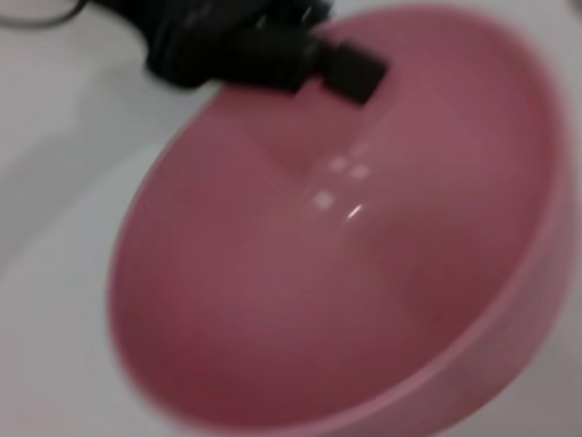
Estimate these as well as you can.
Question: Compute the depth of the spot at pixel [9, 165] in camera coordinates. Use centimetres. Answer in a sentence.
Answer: Measured from the camera, the spot at pixel [9, 165] is 46.3 centimetres away.

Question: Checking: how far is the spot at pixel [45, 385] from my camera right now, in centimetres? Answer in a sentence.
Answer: The spot at pixel [45, 385] sits 36.7 centimetres from the camera.

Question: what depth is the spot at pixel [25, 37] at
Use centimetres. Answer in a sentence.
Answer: Measured from the camera, the spot at pixel [25, 37] is 53.8 centimetres away.

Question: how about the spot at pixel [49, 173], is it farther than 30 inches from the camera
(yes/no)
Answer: No.

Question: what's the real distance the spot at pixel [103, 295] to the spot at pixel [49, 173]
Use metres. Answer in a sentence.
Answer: From the spot at pixel [103, 295] to the spot at pixel [49, 173] it is 0.106 metres.

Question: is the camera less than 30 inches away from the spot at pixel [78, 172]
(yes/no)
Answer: Yes.

